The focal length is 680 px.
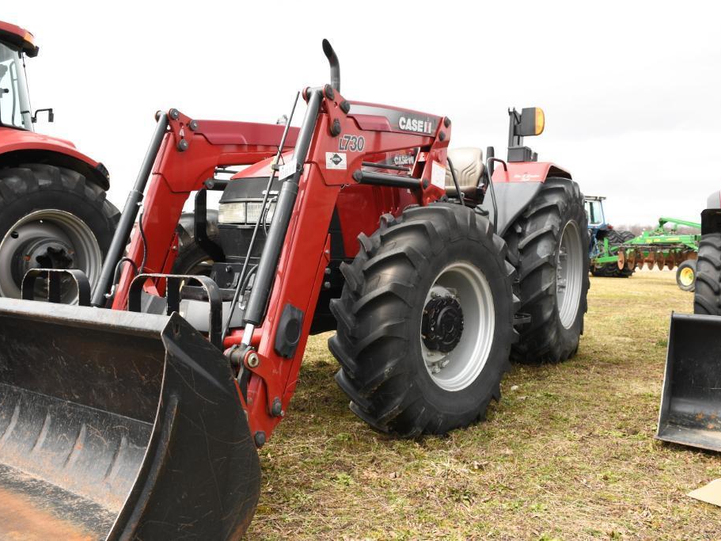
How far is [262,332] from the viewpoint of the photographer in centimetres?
297

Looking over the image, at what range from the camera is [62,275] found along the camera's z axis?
514cm

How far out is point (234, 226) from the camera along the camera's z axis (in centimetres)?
404

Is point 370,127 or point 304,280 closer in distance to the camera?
point 304,280

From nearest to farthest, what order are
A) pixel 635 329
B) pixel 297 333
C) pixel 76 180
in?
pixel 297 333
pixel 76 180
pixel 635 329

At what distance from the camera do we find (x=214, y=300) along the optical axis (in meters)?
2.44

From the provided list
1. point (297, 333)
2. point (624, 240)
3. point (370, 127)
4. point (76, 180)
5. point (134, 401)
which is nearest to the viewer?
point (134, 401)

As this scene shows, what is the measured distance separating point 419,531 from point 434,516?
15cm

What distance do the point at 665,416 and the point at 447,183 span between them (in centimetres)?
293

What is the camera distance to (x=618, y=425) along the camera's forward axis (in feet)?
13.0

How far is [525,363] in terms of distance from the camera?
565cm

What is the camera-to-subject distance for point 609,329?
8.02m

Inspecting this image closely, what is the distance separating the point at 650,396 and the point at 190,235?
341cm

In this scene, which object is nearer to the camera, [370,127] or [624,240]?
[370,127]

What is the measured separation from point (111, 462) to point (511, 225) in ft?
12.5

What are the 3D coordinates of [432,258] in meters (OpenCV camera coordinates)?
(0.36, -0.06, 3.44)

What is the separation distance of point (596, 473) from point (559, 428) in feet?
2.23

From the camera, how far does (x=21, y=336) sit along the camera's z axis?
289 cm

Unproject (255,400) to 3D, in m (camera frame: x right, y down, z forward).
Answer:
(-0.44, 0.54, 2.84)

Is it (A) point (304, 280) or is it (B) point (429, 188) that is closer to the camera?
(A) point (304, 280)

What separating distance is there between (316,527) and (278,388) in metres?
0.63

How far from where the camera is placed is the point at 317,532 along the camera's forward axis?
8.35 feet

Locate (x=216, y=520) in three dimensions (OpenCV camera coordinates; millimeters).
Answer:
(-462, 801, 2169)
